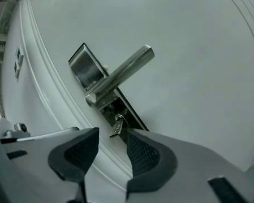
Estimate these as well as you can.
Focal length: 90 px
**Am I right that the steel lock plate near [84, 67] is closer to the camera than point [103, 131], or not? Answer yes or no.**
yes

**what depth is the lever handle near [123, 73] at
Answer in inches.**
about 4.2 inches

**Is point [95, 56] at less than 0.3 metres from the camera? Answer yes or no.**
yes

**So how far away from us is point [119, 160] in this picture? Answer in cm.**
about 25.1 centimetres

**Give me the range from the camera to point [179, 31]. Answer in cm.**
about 12.3 centimetres

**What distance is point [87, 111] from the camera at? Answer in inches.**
about 8.5 inches

